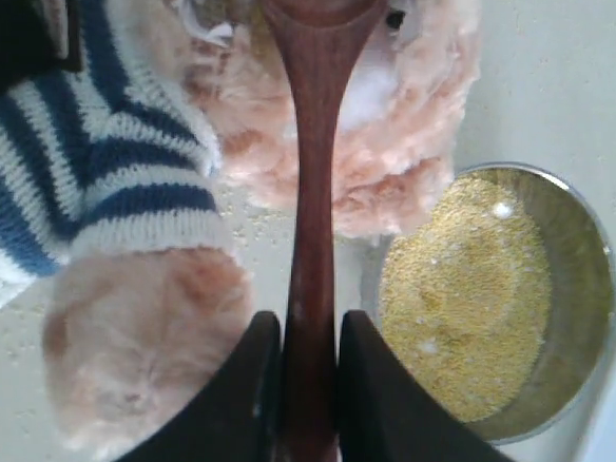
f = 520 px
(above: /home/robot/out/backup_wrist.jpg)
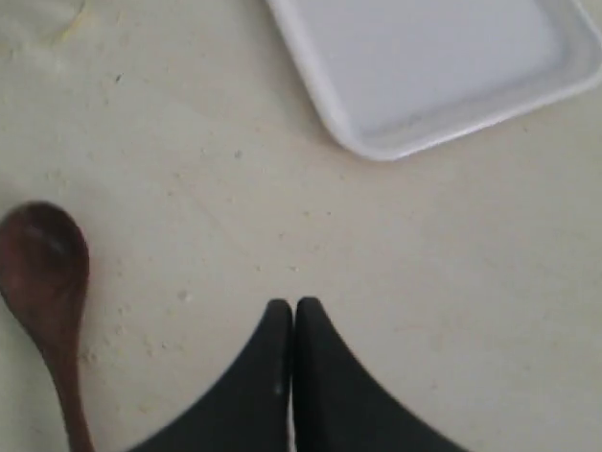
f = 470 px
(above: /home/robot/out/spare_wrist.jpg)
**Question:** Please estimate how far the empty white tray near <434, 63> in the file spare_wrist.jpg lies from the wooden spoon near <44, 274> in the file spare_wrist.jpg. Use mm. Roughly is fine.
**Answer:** 246

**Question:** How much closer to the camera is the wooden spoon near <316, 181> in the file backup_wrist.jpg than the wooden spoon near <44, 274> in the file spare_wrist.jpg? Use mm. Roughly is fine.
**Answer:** 99

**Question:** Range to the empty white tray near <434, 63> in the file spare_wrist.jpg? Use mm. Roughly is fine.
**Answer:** 293

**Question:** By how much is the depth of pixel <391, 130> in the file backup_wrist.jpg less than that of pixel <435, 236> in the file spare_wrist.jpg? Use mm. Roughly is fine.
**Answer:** 104

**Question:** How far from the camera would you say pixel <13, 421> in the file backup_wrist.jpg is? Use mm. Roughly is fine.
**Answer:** 254

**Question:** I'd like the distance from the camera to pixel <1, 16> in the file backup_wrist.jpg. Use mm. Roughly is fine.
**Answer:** 131

